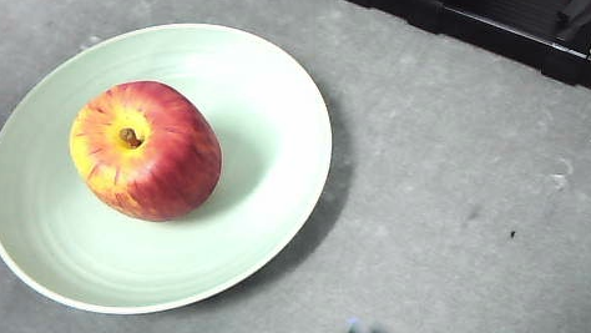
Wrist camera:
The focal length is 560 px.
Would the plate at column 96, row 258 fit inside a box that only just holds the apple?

No

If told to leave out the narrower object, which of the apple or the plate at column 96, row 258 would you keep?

The plate

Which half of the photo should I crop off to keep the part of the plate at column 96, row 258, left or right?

Right

